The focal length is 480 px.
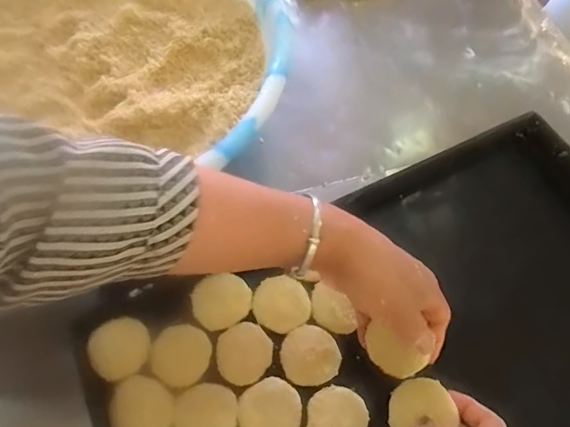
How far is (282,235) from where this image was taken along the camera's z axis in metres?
0.33

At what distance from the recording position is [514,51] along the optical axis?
65.5cm

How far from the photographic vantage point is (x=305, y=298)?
48.6 centimetres

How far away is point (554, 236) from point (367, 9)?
0.41 meters

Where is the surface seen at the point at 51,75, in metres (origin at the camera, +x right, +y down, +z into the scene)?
(-0.249, -0.147, 0.506)

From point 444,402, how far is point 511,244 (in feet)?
0.76

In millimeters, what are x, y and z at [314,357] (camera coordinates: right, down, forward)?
(28, 138, 453)

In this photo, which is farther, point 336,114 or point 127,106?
point 336,114

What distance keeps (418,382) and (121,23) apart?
1.596ft

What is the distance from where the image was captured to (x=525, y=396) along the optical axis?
473 millimetres

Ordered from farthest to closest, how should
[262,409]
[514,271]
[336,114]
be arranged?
[336,114]
[514,271]
[262,409]

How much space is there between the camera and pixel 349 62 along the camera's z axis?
0.65m

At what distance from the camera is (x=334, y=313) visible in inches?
18.89

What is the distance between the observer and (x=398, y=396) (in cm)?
42.1

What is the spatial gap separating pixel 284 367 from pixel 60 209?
0.882 ft

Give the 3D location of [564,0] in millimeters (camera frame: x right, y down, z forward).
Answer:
(913, -695, 1553)

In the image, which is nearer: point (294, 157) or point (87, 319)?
point (87, 319)

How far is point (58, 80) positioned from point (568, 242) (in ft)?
1.92

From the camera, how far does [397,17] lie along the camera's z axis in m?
0.69

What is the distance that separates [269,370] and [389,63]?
0.43 m

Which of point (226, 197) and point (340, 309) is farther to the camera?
point (340, 309)

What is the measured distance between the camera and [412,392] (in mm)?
417

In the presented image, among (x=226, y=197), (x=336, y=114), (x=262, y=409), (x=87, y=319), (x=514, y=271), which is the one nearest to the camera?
(x=226, y=197)
